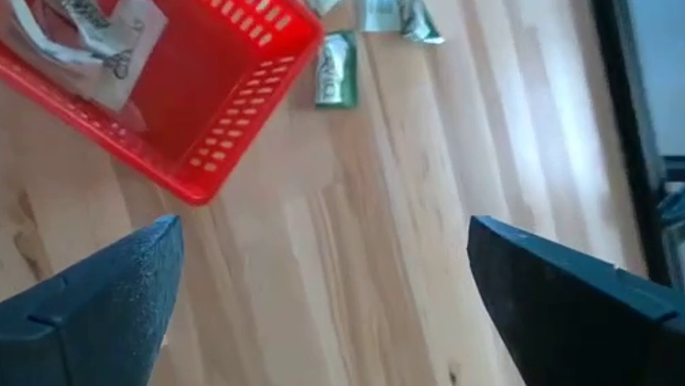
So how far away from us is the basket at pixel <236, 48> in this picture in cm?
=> 26.6 cm
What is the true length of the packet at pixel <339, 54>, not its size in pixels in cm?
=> 4.8 cm
